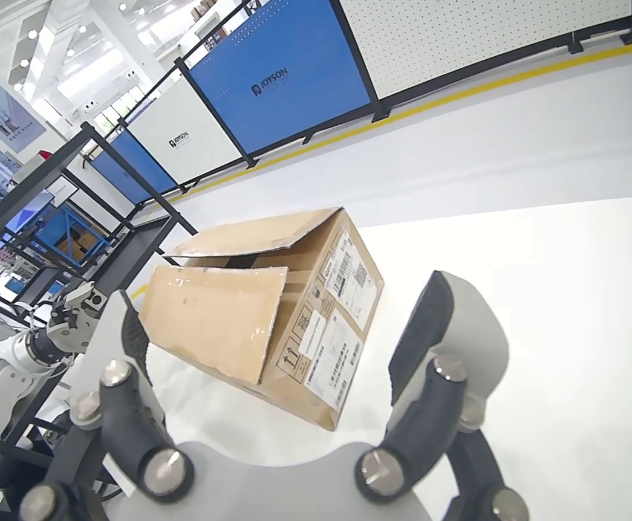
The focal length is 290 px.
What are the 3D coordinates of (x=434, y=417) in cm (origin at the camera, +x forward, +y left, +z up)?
(6.6, -2.6, -3.5)

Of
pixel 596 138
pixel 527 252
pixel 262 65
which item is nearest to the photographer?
pixel 527 252

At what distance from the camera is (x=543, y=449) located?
0.27 metres

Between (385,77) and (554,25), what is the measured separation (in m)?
1.01

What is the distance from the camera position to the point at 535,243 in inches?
15.60

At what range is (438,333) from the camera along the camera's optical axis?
80 mm

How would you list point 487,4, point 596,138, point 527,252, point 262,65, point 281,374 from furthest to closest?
point 262,65 → point 487,4 → point 596,138 → point 527,252 → point 281,374

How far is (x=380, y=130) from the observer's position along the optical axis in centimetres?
222.3

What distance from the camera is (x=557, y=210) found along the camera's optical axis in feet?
1.34

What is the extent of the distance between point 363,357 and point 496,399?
15.6 centimetres

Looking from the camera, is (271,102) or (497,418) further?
(271,102)

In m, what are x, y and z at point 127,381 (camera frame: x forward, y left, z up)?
(0.072, 0.049, -0.032)

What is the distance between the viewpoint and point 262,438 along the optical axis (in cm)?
40.8

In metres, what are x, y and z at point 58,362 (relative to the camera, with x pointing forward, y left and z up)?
(0.420, 0.408, -0.164)

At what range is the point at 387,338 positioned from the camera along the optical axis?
1.358 feet

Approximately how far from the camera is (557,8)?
59.67 inches

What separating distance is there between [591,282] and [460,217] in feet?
0.61

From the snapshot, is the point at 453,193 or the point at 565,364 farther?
the point at 453,193

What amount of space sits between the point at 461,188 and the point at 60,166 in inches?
62.10

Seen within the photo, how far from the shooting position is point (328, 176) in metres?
2.14

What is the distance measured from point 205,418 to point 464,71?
94.96 inches

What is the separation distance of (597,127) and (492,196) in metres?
0.55

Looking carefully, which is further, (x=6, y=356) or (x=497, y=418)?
(x=6, y=356)
